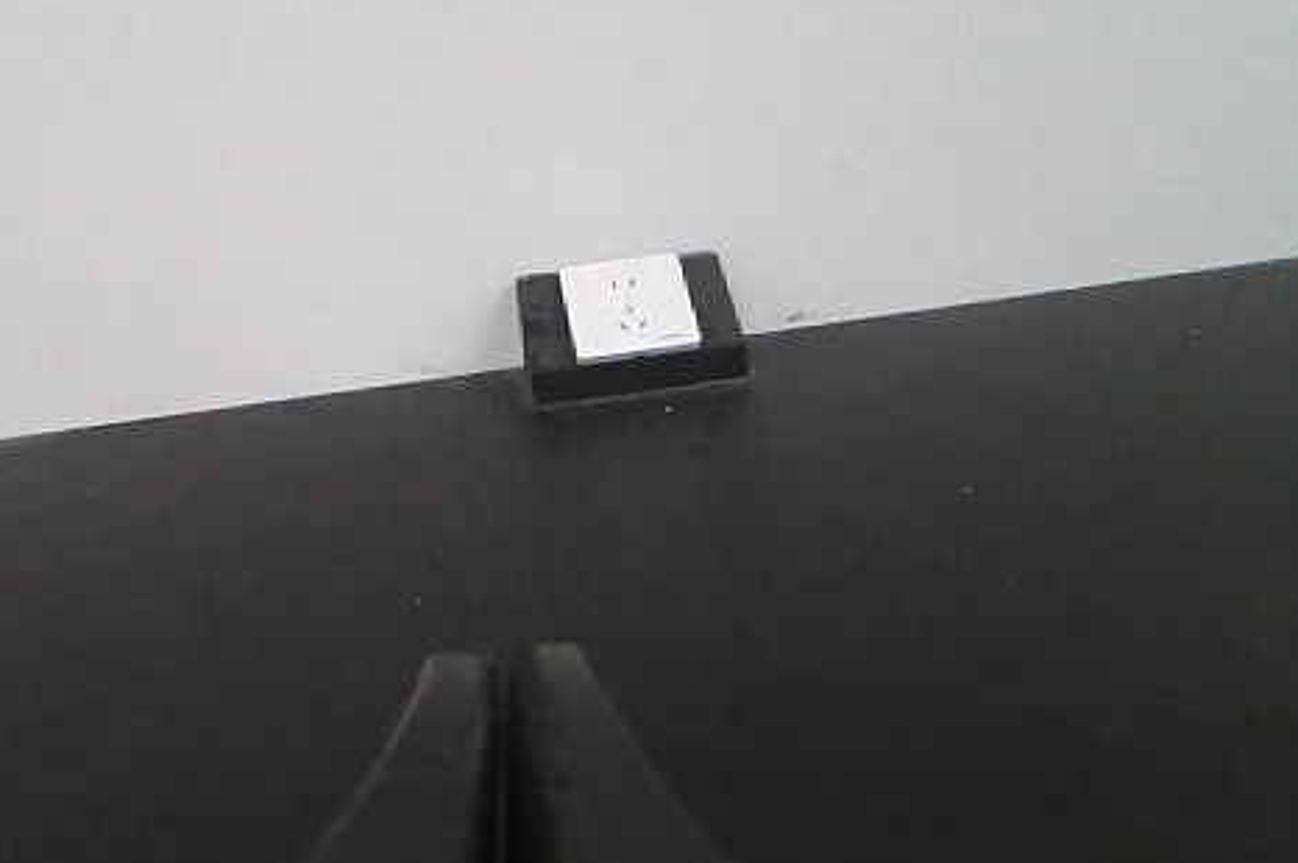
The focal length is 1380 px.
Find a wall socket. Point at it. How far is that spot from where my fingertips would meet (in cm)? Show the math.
Where the fingertips would meet: pixel (505, 743), depth ≈ 12.0 cm
Wall socket: pixel (628, 307), depth ≈ 94.0 cm
Forward = object depth − fingertip depth = 94.0 − 12.0 = 82.0 cm
Right of the fingertips ≈ 8.5 cm
Down from the fingertips ≈ -9.2 cm
Straight-line distance = √(forward² + right² + down²) = √(82.0² + 8.5² + (-9.2)²) = 83.0 cm
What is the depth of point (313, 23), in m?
0.905
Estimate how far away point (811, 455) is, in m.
0.780
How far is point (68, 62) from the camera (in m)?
0.899
